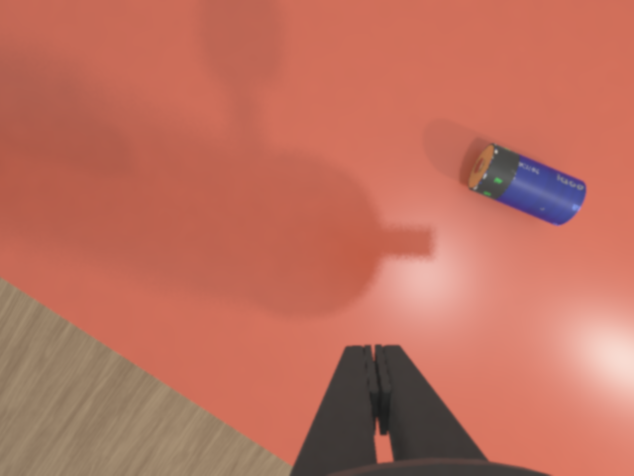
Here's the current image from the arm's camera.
what is distance between the battery located at [527, 184] and the spot at pixel [325, 348]
Roughly is fine. Don't use digits.
fourteen centimetres
What depth would a depth sensor at the camera report for the battery located at [527, 184]? Roughly is fine. Don't use digits.
sixteen centimetres
So how far away from us is the spot at pixel [6, 331] in this picture? Roughly is fine. Don't use digits.
one hundred one centimetres
The spot at pixel [250, 106] is how far from the camera? Roughly is fine. Don't use digits.
twenty centimetres
Please tell me the depth of the spot at pixel [513, 303] as seen from the camera. Roughly is fine. Don't use digits.
twenty centimetres
